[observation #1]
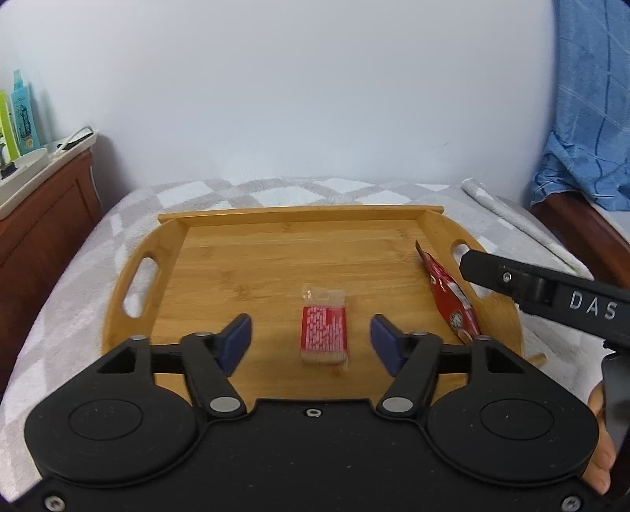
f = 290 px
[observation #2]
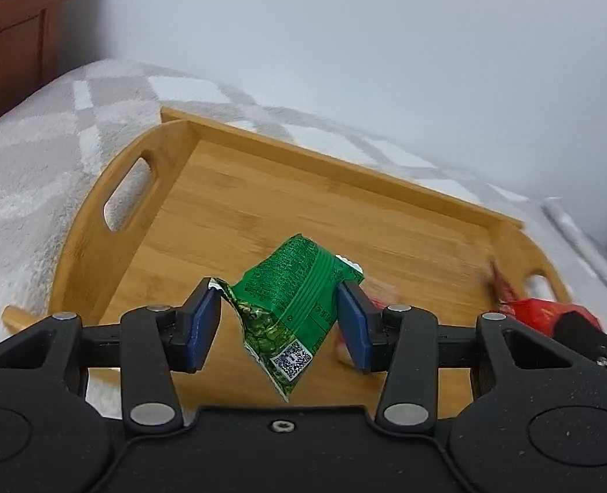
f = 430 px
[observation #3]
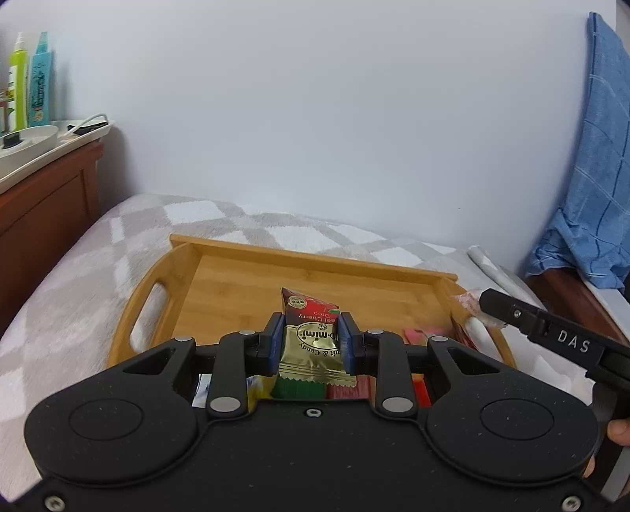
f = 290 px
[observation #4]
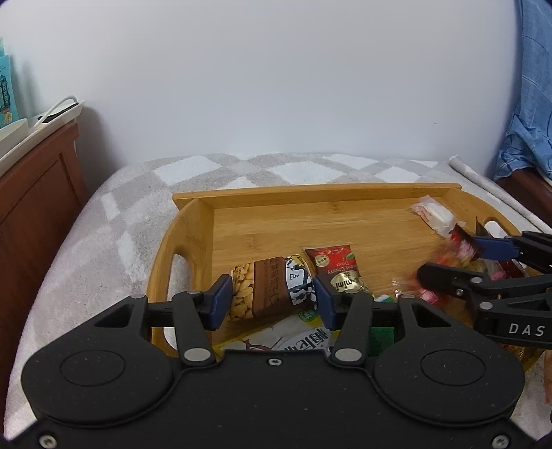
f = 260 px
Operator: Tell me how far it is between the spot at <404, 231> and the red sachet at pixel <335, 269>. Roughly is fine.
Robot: 109 mm.
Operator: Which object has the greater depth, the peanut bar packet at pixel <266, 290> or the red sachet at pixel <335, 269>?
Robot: The red sachet.
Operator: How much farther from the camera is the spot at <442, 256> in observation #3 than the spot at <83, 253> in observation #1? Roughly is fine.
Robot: 170 mm.
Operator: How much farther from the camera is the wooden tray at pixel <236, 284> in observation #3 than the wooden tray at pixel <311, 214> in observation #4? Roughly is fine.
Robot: 43 mm.
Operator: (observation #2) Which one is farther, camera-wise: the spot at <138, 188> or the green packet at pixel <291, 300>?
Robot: The spot at <138, 188>.
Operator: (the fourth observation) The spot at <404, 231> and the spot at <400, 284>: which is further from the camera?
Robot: The spot at <404, 231>.
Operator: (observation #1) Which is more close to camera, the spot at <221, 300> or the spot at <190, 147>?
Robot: The spot at <221, 300>.
